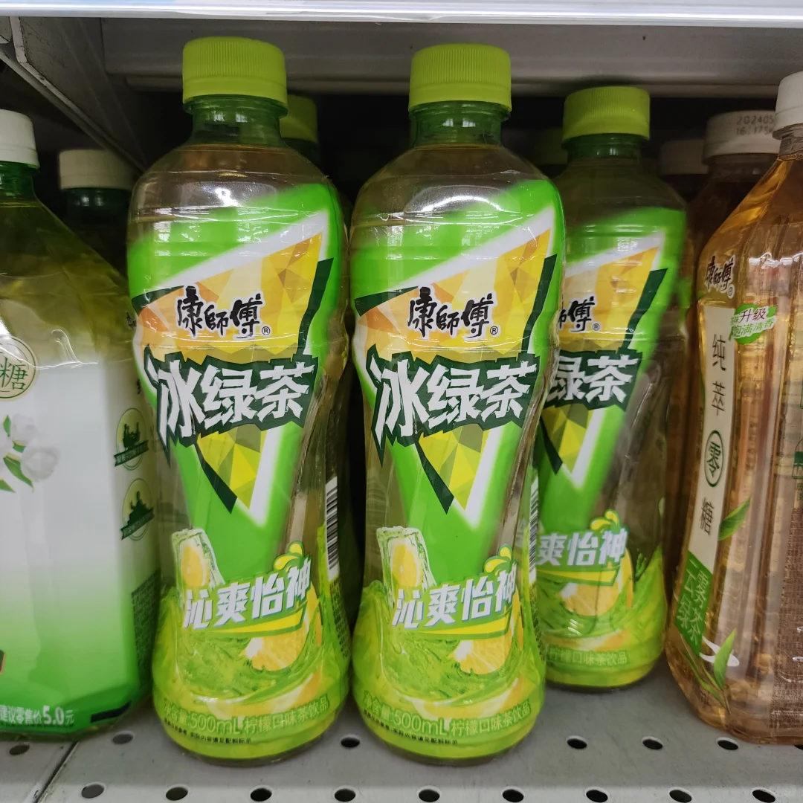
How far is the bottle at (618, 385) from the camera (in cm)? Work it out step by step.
Edges: (626, 87), (593, 686)
True size ≈ 23.5 cm
Size in the image = sqrt((626 - 593)^2 + (686 - 87)^2) = 600 px
Focal length ≈ 710 px
Distance = focal length * true size / size in the image = 710 * 23.5 / 600 = 27.8 cm
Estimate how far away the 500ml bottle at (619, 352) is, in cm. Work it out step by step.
Edges: (630, 86), (592, 689)
True size ≈ 23.6 cm
Size in the image = sqrt((630 - 592)^2 + (689 - 86)^2) = 604 px
Distance = focal length * true size / size in the image = 710 * 23.6 / 604 = 27.7 cm
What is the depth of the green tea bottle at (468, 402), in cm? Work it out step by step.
Edges: (454, 44), (454, 759)
True size ≈ 23.6 cm
Size in the image = 759 - 44 = 715 px
Distance = focal length * true size / size in the image = 710 * 23.6 / 715 = 23.4 cm
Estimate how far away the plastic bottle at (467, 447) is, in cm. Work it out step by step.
Edges: (454, 44), (454, 760)
True size ≈ 23.7 cm
Size in the image = 760 - 44 = 716 px
Distance = focal length * true size / size in the image = 710 * 23.7 / 716 = 23.5 cm
